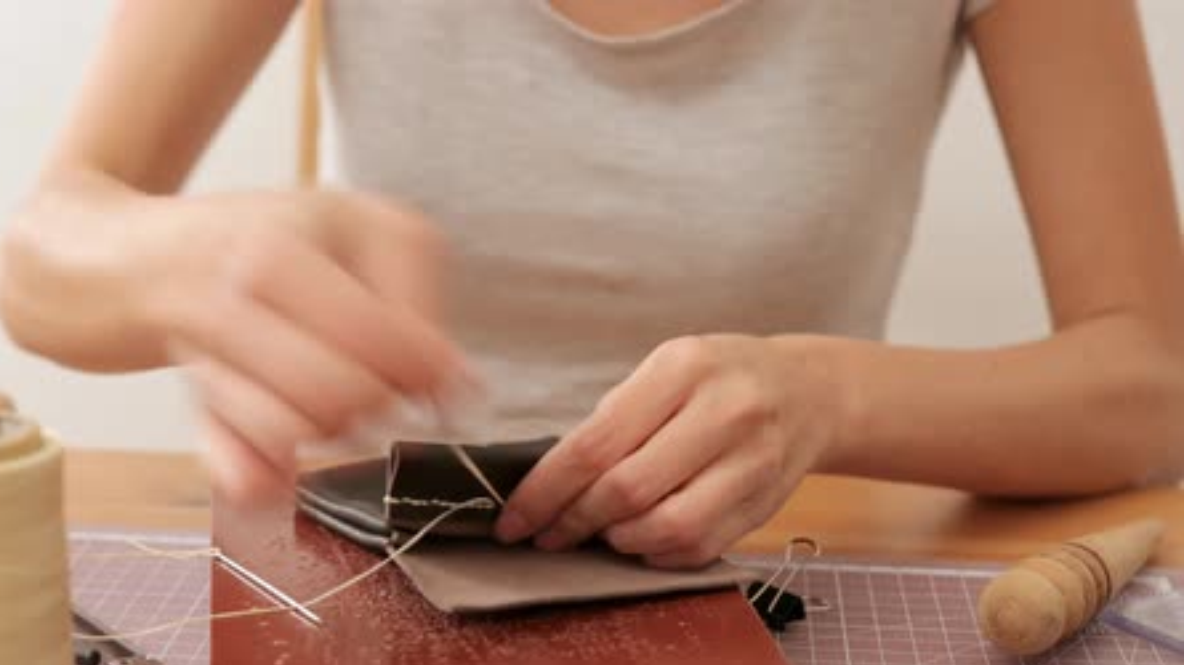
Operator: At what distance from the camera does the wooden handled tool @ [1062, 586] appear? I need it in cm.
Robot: 92.8
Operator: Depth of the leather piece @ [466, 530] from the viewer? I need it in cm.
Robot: 93.3
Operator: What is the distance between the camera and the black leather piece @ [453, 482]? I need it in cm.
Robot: 92.8
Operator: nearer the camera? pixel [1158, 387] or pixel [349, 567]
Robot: pixel [349, 567]
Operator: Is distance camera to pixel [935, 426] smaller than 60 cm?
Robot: No
